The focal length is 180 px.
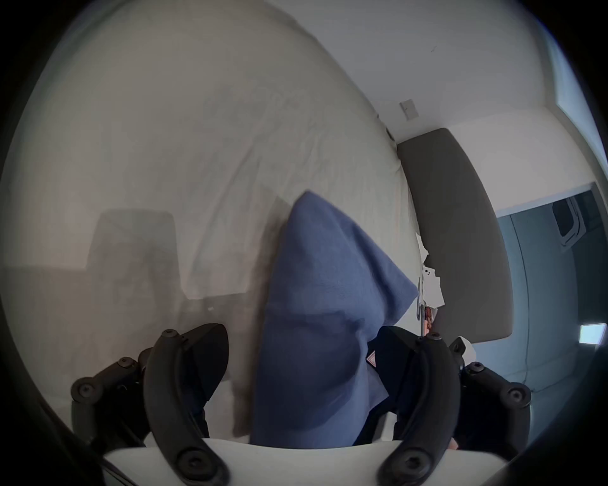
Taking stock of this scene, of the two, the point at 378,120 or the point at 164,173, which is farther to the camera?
the point at 378,120

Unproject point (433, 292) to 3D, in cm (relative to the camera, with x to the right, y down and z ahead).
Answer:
(63.3, 24.1, 72.3)

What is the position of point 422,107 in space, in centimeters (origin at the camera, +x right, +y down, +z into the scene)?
(88.0, -102.2, 89.2)

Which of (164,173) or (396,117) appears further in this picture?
(396,117)

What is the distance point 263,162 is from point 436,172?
1284 millimetres

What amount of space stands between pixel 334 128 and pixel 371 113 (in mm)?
791

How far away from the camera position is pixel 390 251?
347 millimetres

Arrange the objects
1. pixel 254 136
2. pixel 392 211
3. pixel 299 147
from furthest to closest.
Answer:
pixel 392 211 > pixel 299 147 > pixel 254 136

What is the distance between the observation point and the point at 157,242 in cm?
7.1

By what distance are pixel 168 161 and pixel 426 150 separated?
1.514 meters

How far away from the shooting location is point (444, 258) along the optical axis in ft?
2.531

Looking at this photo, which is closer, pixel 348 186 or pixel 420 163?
pixel 348 186

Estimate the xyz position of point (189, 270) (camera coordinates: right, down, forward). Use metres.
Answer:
(-0.061, 0.014, 0.083)

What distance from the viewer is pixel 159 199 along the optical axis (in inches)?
2.86

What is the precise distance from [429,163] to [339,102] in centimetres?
103.3

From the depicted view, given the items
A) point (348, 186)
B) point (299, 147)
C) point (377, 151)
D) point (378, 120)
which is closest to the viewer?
point (299, 147)

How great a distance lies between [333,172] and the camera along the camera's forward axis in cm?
22.0

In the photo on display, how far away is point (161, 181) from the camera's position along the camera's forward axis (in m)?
0.073

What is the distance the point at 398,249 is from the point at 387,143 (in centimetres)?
71.8

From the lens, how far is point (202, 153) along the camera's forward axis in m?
0.094

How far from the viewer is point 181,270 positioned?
0.079m

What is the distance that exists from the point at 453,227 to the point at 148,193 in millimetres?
1155

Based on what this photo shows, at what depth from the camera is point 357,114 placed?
46.0cm
